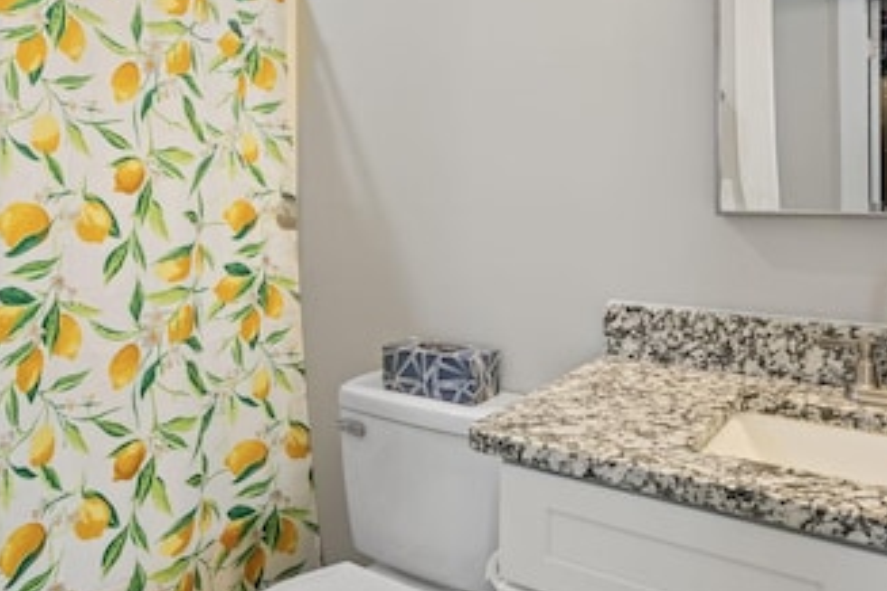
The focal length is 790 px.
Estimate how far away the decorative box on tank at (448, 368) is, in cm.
163.3
